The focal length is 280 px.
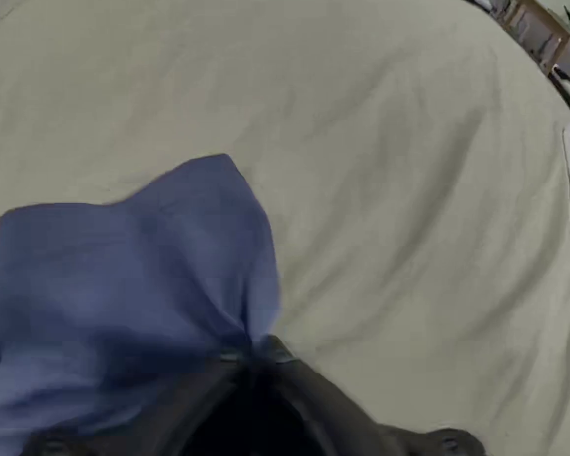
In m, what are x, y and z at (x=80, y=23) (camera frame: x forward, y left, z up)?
(0.170, 0.189, 0.195)

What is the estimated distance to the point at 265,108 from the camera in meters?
0.153

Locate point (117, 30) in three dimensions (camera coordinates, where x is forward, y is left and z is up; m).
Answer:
(0.168, 0.137, 0.167)

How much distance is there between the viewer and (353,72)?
0.184 meters

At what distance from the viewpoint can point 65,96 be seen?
0.134m

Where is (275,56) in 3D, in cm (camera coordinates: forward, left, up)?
(17.6, 0.4, 12.2)

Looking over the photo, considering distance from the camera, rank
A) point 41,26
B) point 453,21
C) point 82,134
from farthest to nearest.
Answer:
1. point 453,21
2. point 41,26
3. point 82,134

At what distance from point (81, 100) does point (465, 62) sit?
378 mm

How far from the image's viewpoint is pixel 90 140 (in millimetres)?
125

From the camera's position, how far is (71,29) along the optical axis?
16.5cm

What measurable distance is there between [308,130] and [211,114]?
0.056 metres

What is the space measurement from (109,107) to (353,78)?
16.5 cm

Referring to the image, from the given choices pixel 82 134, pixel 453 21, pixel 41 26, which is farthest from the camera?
pixel 453 21

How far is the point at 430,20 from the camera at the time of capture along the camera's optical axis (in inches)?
11.42

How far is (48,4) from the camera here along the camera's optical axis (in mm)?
188

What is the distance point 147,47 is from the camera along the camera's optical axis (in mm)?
163

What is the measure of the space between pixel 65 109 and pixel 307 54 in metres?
0.174

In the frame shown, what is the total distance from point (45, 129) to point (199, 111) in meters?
0.101

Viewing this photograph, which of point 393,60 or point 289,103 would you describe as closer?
point 289,103

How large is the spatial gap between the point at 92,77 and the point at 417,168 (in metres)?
0.222

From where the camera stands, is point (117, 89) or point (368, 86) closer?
point (117, 89)

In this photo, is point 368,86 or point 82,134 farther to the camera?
point 368,86

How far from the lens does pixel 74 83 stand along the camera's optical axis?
0.139 metres
